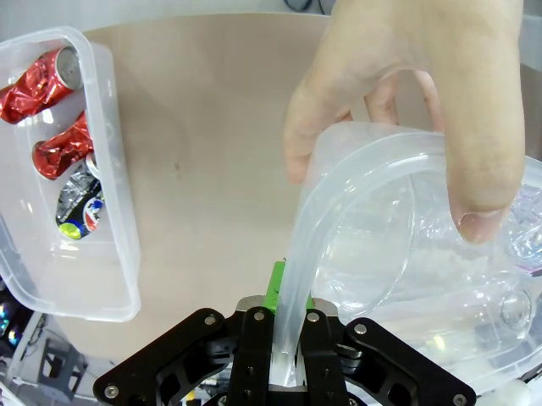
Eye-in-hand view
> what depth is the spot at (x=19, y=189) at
The spot at (x=19, y=189) sits about 338 millimetres away.
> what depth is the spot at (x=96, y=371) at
The spot at (x=96, y=371) sits about 2080 millimetres away.
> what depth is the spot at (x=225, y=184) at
The spot at (x=225, y=184) sits about 362 millimetres away.
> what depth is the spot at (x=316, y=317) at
The spot at (x=316, y=317) sits about 109 millimetres away.
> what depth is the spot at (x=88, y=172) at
The spot at (x=88, y=172) sits about 316 millimetres away.
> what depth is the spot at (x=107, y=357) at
The spot at (x=107, y=357) sits about 545 millimetres away.
